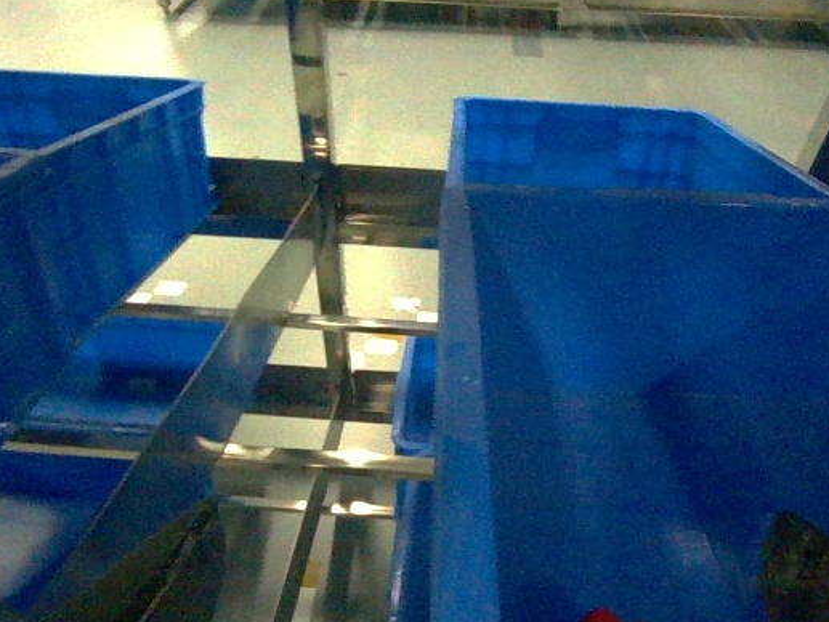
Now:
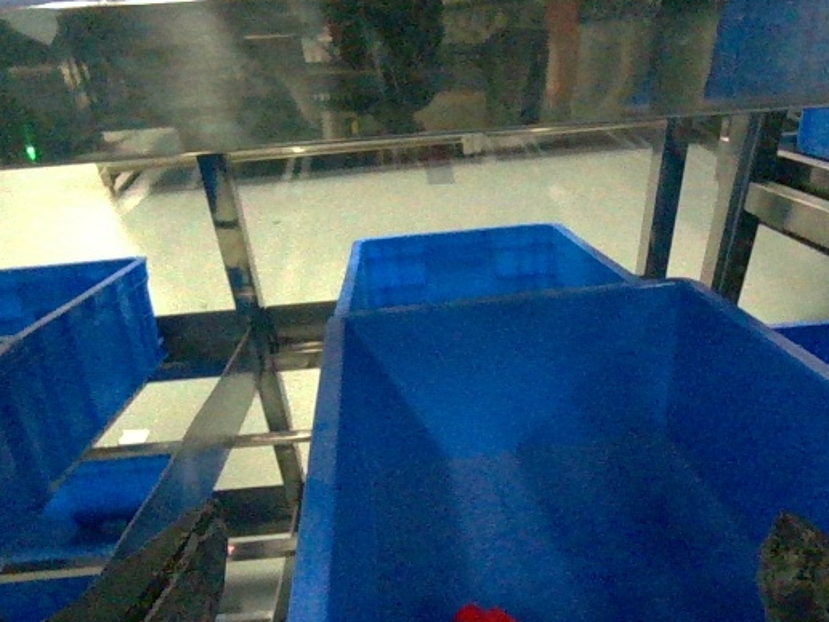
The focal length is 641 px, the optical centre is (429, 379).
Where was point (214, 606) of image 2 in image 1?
on the gripper
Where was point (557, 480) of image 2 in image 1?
[695, 440]
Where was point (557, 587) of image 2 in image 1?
[703, 592]
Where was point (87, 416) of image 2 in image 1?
[119, 264]
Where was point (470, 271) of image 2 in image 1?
[587, 157]
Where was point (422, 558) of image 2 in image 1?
[525, 519]
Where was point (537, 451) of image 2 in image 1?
[669, 398]
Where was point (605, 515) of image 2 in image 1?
[759, 499]
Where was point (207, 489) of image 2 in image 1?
[254, 375]
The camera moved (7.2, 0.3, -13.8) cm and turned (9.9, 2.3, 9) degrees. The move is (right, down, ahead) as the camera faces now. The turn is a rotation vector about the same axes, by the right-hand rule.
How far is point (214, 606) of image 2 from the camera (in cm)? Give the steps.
Match in image 1: it moves with the camera, so can't triangulate
Depth: about 9.3 cm
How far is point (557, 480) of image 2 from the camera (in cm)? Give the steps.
Match in image 1: (695, 440)
Lens distortion: small
Without the rotation = (695, 440) rotated by (-9.9, -2.3, -9) degrees = (687, 511)
Disparity in x = 687 - 557 = 130 px
Pixels from centre = 687 - 429 = 258 px
Depth = (focal length * move right - pixels from centre * move ahead) / disparity = (641 * 7.2 - 258 * (-13.8)) / 130 = (4615.2 - (-3560.4)) / 130 = 8175.6 / 130 = 62.9 cm
